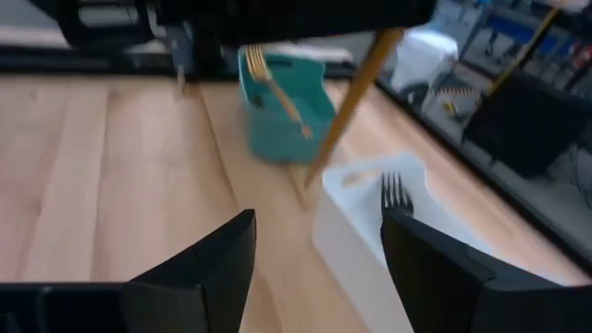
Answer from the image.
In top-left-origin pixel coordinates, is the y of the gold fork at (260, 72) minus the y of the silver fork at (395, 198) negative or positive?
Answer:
Negative.
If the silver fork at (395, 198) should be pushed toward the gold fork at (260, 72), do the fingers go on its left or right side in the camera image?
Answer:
Right.
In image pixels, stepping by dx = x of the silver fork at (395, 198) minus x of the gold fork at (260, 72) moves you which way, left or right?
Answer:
Right.
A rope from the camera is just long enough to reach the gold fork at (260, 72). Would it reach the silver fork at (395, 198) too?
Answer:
Yes.
